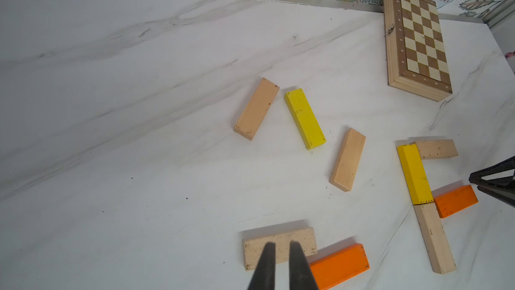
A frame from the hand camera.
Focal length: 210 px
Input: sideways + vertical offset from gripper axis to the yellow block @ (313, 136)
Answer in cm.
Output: right: 4.5 centimeters / down: 4.5 centimeters
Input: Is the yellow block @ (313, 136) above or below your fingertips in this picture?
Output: above
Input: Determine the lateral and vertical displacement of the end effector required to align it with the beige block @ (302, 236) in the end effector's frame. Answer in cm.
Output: right: 2.5 centimeters / down: 12.7 centimeters
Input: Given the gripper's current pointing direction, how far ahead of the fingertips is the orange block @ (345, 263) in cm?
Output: ~10.2 centimeters
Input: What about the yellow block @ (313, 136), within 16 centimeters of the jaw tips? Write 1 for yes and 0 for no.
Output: 0
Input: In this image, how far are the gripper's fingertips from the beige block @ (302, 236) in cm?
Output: ~17.3 centimeters
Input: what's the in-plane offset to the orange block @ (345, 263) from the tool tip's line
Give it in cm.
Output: right: 7.9 centimeters / down: 15.9 centimeters
